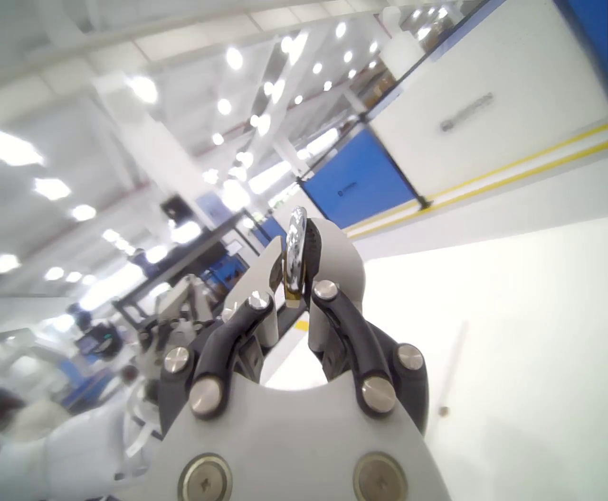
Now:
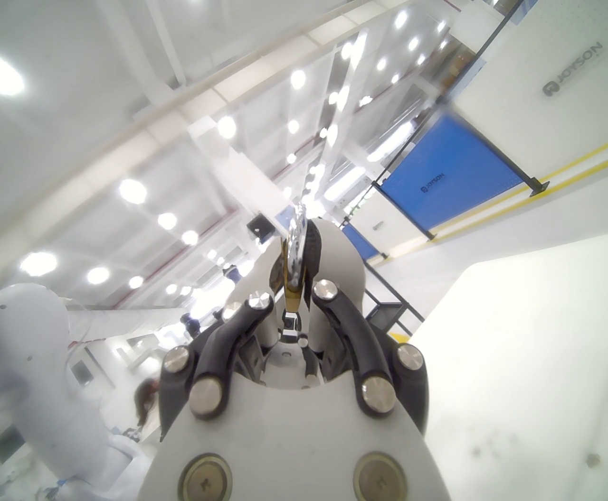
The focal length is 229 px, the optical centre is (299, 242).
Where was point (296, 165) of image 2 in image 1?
[222, 148]
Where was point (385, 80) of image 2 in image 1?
[318, 85]
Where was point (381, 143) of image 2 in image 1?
[308, 143]
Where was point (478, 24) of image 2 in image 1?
[403, 55]
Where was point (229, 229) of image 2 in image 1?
[136, 207]
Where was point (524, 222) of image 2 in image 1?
[412, 230]
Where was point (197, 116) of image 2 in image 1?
[109, 70]
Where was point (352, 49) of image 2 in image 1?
[292, 44]
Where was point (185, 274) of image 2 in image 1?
[74, 256]
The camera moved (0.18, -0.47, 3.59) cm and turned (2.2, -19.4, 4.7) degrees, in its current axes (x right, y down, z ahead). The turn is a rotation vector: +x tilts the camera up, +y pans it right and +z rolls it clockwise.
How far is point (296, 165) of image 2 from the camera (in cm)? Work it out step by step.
Same point in image 1: (222, 148)
Lens distortion: small
Without the rotation = (222, 148) rotated by (-2.2, 19.4, -4.7) degrees = (296, 166)
Disparity in y = 166 − 165 = 1 px, too small to triangulate
Estimated depth ≈ 518.8 cm
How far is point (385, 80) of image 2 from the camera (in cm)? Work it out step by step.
Same point in image 1: (318, 85)
Lens distortion: too large to triangulate
Estimated depth ≈ 454.9 cm
